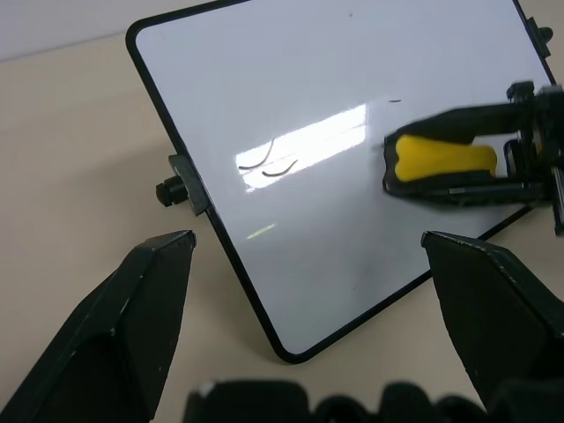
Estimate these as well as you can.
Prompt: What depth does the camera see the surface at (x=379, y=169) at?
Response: About 18.5 centimetres.

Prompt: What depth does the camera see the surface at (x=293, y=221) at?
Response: About 16.5 centimetres.

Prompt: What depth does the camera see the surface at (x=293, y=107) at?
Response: About 17.0 centimetres.

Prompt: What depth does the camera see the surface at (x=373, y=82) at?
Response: About 18.8 centimetres.

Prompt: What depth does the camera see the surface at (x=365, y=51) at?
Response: About 18.7 centimetres.

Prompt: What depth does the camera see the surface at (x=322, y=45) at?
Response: About 17.8 centimetres.

